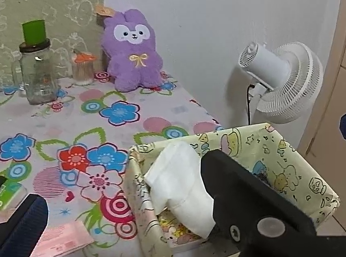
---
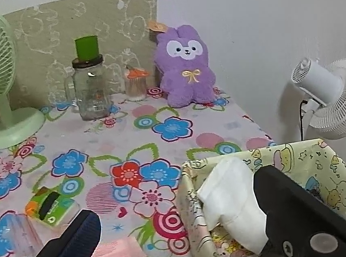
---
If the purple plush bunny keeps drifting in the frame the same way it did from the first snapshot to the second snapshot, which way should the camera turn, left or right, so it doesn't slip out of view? Right.
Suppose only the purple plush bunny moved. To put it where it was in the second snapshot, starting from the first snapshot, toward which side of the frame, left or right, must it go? Right.
